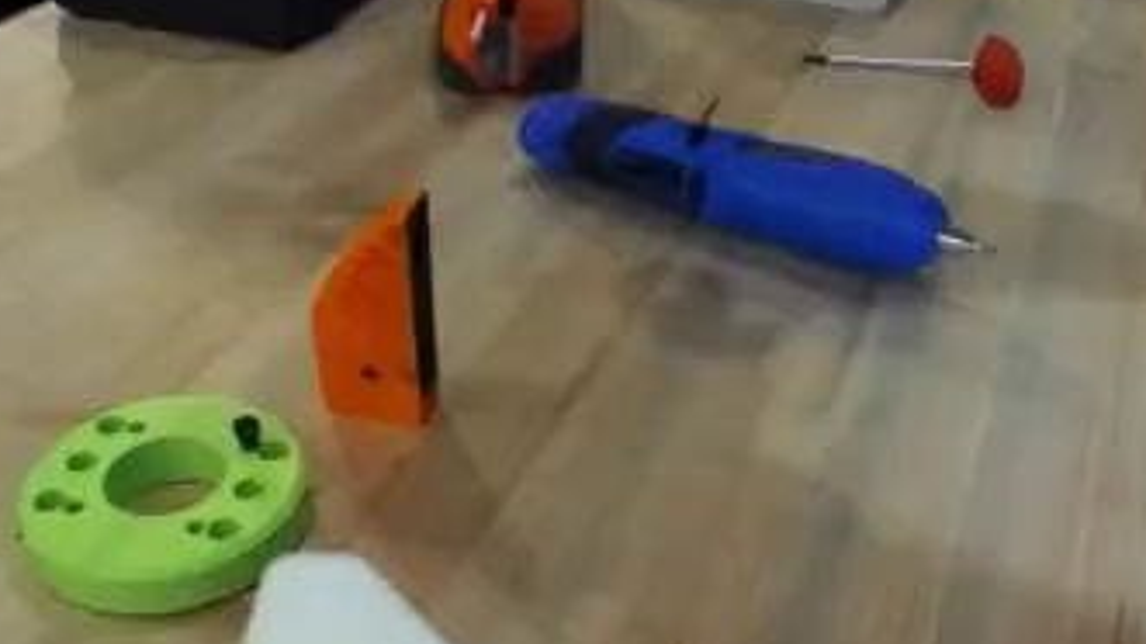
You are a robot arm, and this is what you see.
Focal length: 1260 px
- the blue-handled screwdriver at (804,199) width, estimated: 4 cm.
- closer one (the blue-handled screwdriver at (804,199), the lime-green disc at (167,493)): The lime-green disc.
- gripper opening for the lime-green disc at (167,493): 9 cm.
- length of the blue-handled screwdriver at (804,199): 22 cm.
